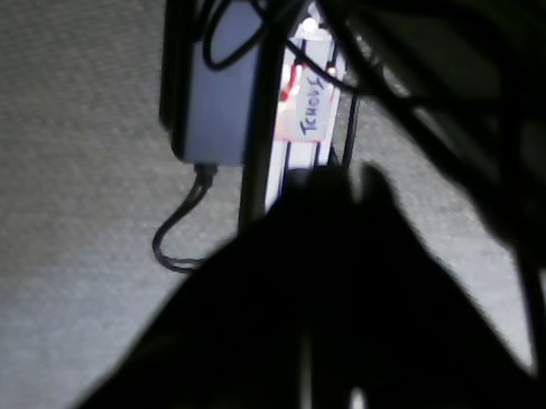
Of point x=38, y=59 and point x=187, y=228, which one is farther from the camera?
point x=187, y=228
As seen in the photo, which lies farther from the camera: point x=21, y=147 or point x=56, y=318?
point x=56, y=318
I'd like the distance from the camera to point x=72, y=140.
approx. 69.8 cm
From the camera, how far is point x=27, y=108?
approx. 67.4 cm
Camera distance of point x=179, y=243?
approx. 78.3 cm
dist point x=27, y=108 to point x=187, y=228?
approx. 21.9 cm
